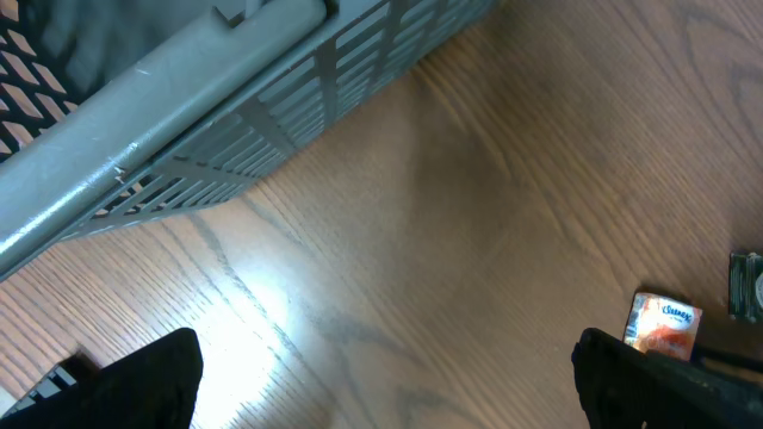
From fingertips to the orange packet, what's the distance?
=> ~36.6 centimetres
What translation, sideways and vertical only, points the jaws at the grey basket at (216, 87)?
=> left: 4.8 centimetres / up: 5.6 centimetres
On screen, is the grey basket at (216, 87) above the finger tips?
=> yes
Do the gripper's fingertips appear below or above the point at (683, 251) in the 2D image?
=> below
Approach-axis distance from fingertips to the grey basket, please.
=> ~4.6 centimetres
